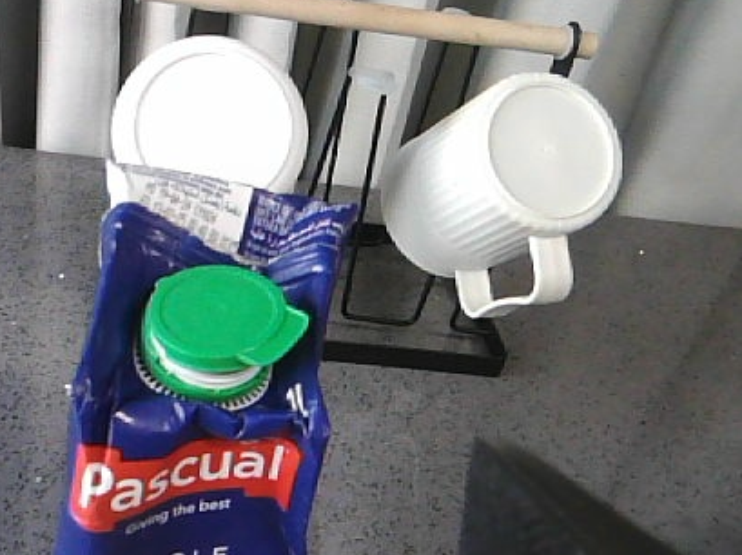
Wider than 2 inches? I mean the green cap. Yes or no?
=> No.
I'm curious how wide the cup @ (519,169) is. In inches, please.
=> 4.5
Which is closer to the camera if you compare the cup @ (519,169) and the green cap?
=> green cap
